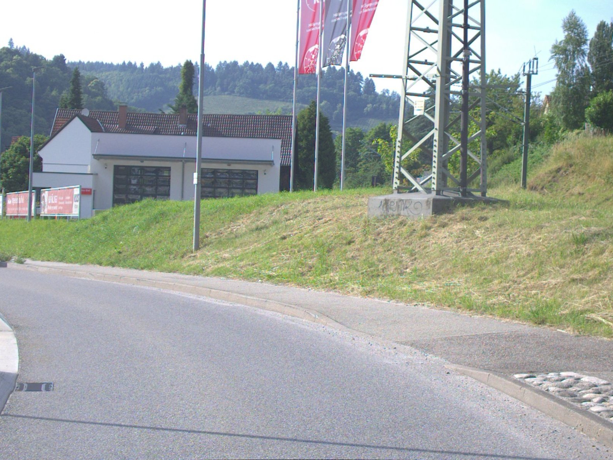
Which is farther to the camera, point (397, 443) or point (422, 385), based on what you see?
point (422, 385)

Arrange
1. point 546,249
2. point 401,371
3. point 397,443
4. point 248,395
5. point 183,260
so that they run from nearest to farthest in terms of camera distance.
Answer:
point 397,443, point 248,395, point 401,371, point 546,249, point 183,260

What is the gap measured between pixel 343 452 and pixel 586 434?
1727 millimetres

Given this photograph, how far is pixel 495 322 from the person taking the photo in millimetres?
15755

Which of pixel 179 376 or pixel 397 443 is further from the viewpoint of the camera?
pixel 179 376

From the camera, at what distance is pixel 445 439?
8.46 meters

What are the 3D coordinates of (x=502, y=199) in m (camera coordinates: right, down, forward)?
(3.74, -0.58, 25.03)

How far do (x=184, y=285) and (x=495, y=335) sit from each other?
10.7 metres

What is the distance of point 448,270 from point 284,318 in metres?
4.46

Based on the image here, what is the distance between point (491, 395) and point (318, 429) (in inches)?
82.7

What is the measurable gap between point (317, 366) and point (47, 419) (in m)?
3.67

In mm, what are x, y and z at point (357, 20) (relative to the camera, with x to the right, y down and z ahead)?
(1502, -6130, 38627)

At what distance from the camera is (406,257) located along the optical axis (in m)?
22.7

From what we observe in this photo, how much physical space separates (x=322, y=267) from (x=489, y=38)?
219 inches

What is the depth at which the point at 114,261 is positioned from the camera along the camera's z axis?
1270 inches

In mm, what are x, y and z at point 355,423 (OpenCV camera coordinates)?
(335, 1309, 8953)

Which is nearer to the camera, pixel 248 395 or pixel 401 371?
pixel 248 395

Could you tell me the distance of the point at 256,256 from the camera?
2691cm

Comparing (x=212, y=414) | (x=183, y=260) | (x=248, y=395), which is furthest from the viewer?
(x=183, y=260)

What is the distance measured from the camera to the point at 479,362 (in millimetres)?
12268

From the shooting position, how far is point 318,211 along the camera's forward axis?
94.5ft

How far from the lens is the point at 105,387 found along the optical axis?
10577 mm

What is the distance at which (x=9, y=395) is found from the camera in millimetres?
9819
